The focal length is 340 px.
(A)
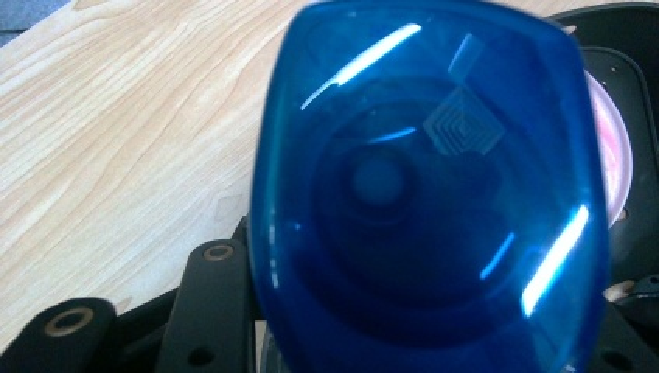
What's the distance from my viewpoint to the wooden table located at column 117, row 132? 0.212m.
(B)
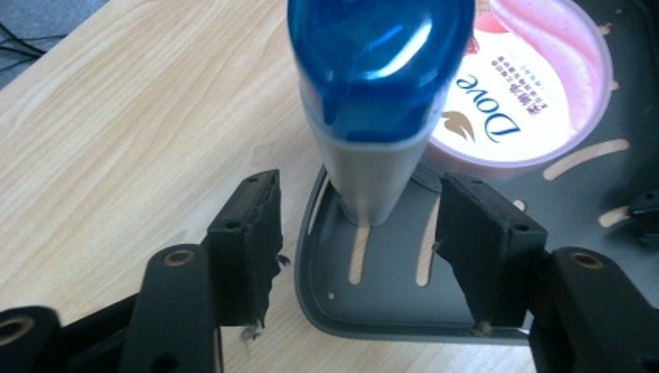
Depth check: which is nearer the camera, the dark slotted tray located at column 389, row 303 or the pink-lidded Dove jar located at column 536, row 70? The pink-lidded Dove jar.
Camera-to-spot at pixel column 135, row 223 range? 0.230m.
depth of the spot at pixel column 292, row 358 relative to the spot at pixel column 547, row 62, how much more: 0.050m.
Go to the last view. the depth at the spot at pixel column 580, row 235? 0.198m.
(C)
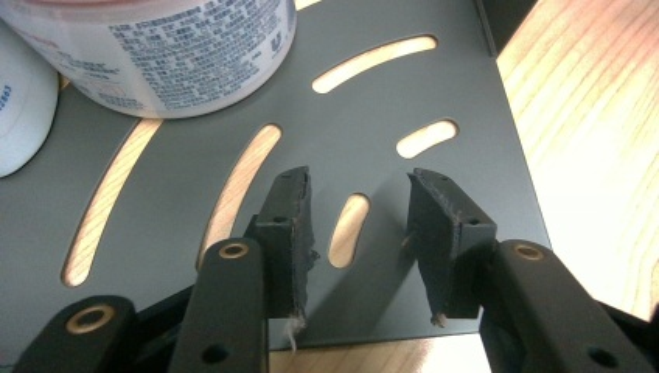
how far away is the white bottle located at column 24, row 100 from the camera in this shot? 0.106m.
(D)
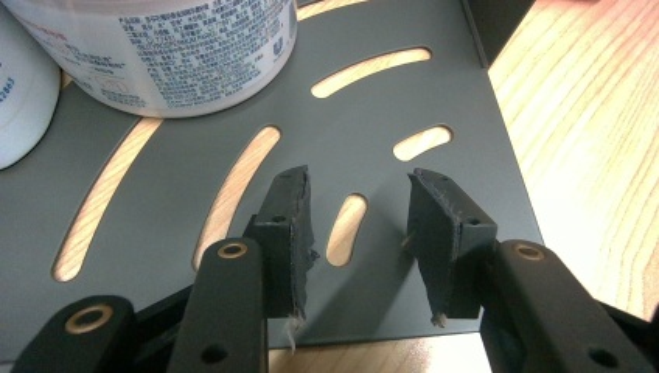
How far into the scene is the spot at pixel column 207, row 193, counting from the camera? 0.112m.
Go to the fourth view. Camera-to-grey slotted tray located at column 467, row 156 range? 0.125m.
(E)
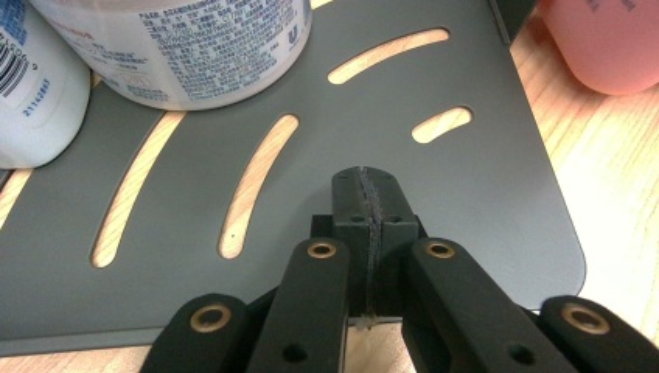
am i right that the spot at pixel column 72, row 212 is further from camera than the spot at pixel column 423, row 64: No.
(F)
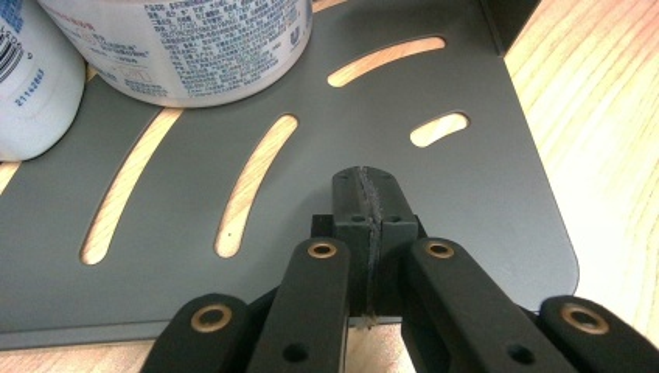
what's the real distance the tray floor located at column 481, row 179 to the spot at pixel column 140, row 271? 0.115m.
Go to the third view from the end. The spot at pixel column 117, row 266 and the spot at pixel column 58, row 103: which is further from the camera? The spot at pixel column 58, row 103.
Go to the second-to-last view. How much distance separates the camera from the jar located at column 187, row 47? 0.097m.
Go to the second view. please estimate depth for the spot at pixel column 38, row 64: 0.269m.
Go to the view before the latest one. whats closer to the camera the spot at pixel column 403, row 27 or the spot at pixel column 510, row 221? The spot at pixel column 510, row 221.
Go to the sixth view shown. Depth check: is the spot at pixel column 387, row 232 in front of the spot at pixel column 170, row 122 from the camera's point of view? Yes.
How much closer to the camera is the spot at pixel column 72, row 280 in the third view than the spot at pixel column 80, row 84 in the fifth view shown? 0.022m.
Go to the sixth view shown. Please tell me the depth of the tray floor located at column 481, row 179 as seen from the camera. 0.118m.
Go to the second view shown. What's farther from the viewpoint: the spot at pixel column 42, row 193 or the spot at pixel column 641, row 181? The spot at pixel column 42, row 193.
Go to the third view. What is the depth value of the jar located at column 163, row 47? 0.089m.
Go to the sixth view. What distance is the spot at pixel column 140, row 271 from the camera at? 0.100m.
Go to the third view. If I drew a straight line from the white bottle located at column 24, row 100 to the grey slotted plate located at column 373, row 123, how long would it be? 0.115m.
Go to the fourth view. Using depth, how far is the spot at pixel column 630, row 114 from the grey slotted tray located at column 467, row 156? 0.080m.
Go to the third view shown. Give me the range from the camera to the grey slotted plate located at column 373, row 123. 0.124m.
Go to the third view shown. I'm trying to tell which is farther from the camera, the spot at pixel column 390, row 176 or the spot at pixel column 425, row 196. The spot at pixel column 390, row 176.
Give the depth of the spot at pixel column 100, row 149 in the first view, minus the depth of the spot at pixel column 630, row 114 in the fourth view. 0.068m.
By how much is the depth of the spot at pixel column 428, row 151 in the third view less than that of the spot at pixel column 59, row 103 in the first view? 0.097m.
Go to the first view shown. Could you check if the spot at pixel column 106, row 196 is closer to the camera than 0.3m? Yes.
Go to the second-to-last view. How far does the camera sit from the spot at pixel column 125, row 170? 0.118m.
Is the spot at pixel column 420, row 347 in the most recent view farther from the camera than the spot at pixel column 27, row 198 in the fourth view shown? No.
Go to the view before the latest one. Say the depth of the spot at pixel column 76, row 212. 0.111m.
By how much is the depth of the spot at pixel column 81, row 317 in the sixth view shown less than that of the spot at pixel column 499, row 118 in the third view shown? 0.033m.
